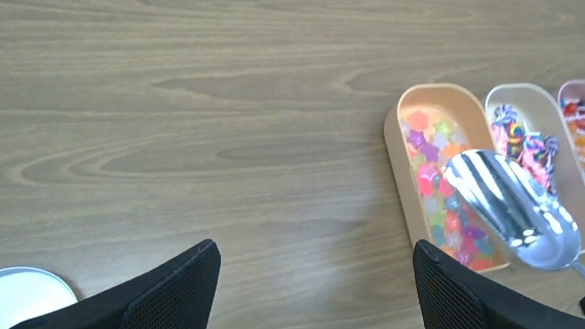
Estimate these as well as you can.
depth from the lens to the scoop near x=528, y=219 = 0.311 m
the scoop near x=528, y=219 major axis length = 0.115 m
